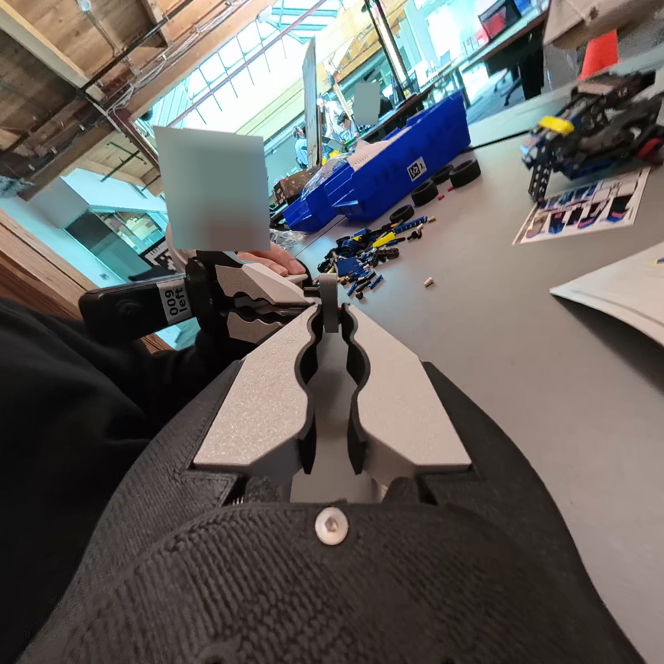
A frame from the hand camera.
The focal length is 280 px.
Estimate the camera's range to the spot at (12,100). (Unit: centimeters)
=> Looks like 327.5 cm.
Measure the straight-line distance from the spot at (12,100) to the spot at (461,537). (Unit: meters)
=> They're about 5.684 m apart.
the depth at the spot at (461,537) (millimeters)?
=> Roughly 48 mm from the viewpoint.
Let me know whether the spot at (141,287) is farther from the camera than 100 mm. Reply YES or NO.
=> YES.
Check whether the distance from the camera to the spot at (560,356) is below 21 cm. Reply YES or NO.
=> YES.
